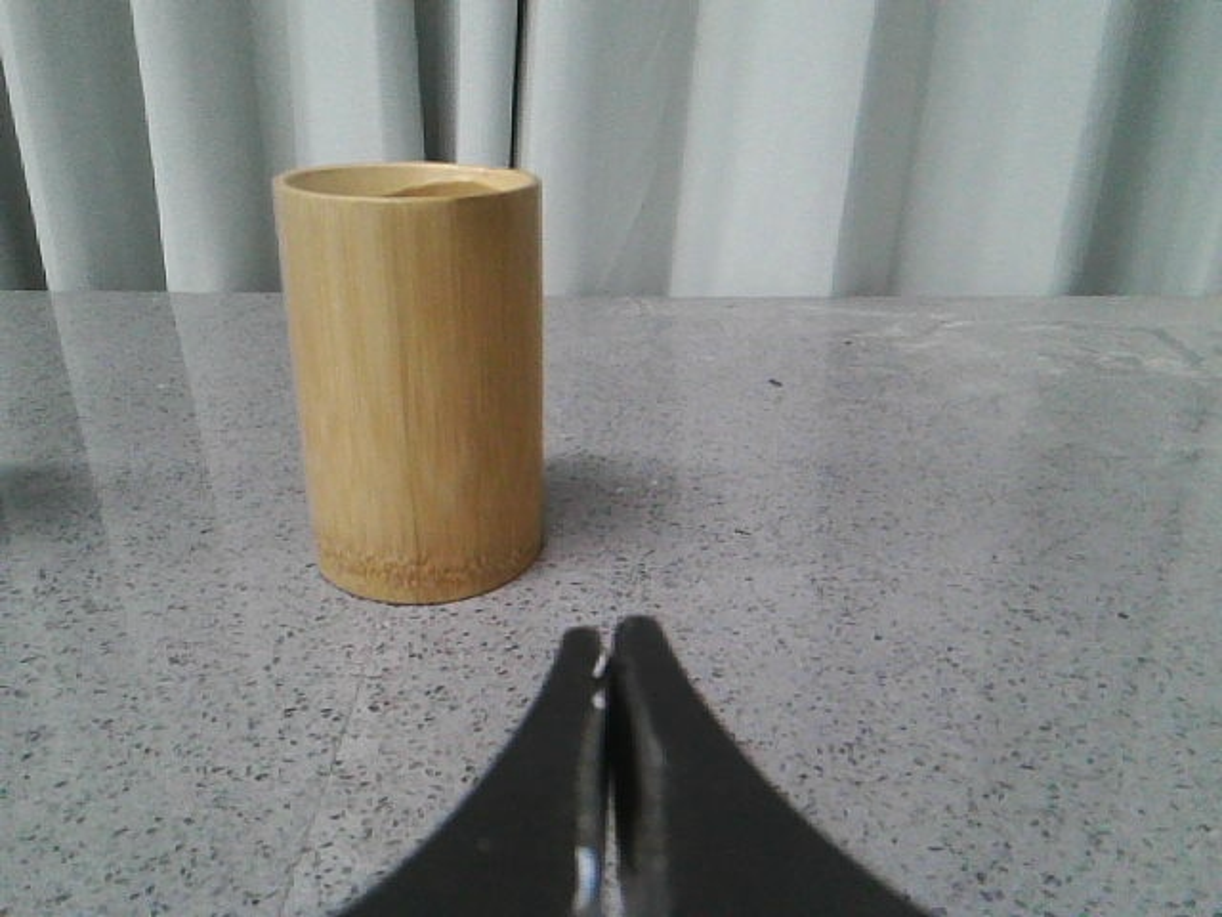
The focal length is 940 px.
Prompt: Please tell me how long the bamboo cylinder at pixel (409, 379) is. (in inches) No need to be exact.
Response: Approximately 6 inches.

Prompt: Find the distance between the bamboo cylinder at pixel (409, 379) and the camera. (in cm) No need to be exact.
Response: Approximately 27 centimeters.

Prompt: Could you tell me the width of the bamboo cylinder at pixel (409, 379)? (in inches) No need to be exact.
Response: I'd say 3 inches.

